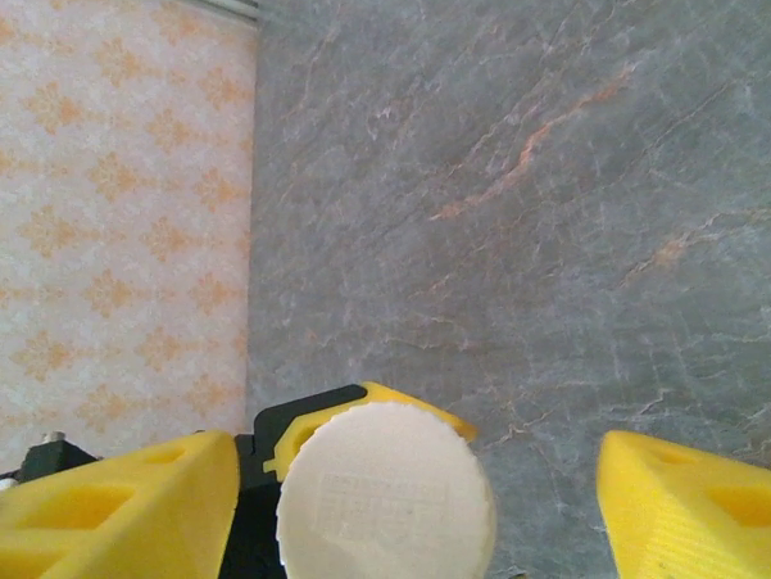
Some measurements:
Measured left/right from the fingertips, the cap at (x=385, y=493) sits 0.006 metres left.
